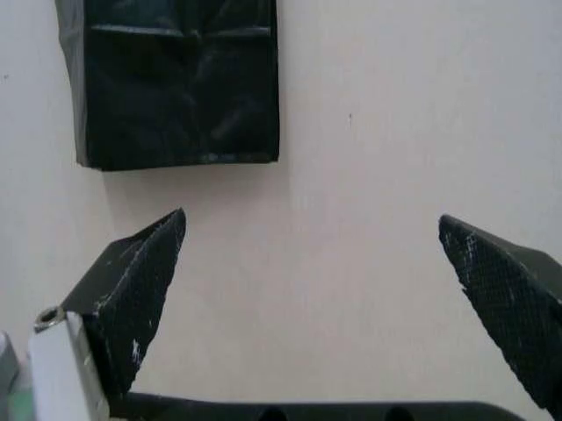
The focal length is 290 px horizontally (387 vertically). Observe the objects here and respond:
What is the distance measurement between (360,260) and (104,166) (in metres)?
0.343

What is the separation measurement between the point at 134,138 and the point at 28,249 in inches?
12.99

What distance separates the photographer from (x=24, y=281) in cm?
52.1

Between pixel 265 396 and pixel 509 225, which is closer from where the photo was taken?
pixel 509 225

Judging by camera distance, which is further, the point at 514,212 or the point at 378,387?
the point at 378,387

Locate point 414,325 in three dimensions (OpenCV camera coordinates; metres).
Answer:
(0.196, 0.123, 0.411)

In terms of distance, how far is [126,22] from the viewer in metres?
0.325

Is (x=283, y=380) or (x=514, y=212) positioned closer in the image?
(x=514, y=212)

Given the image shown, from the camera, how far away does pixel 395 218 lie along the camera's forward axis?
37.3 centimetres

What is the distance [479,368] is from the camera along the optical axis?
1.356ft

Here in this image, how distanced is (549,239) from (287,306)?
343mm

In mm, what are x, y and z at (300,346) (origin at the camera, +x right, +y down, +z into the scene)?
(36, 162, 461)

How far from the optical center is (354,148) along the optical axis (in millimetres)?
357

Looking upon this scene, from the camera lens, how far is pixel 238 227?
42.2 cm

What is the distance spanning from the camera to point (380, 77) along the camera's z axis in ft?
1.082

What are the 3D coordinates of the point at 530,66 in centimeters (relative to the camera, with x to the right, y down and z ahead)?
(27.0, -11.8, 30.3)

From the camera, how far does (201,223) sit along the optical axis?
1.418 feet

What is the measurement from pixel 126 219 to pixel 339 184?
1.103 feet

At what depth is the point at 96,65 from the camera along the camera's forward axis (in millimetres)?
325

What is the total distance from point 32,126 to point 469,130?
1.990ft

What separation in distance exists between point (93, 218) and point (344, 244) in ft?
1.315
